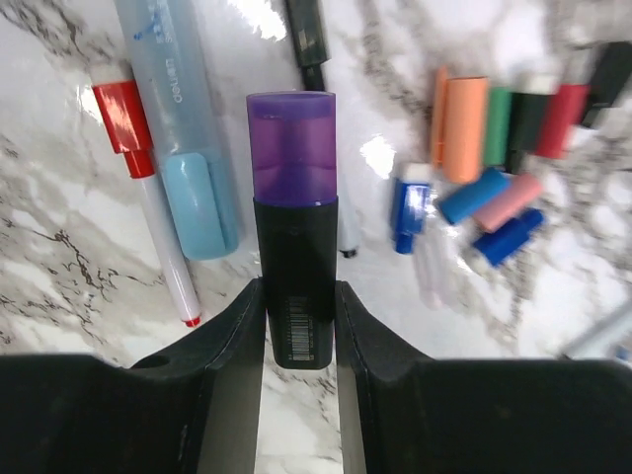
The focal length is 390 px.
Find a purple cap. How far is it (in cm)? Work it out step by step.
Pixel: (292, 123)
Edges: (291, 92), (292, 206)
Size in the image = √((292 - 291)² + (206 - 92)²) = 114 px
Physical size ≈ 3.2 cm
Distance from the camera = focal length × physical size / size in the image = 390 × 3.2 / 114 = 10.9 cm
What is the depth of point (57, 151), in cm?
14.7
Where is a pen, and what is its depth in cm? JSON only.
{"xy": [115, 89], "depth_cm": 13.1}
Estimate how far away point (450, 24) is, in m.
0.148
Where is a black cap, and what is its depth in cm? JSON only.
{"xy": [613, 66], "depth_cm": 15.4}
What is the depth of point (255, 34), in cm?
14.1
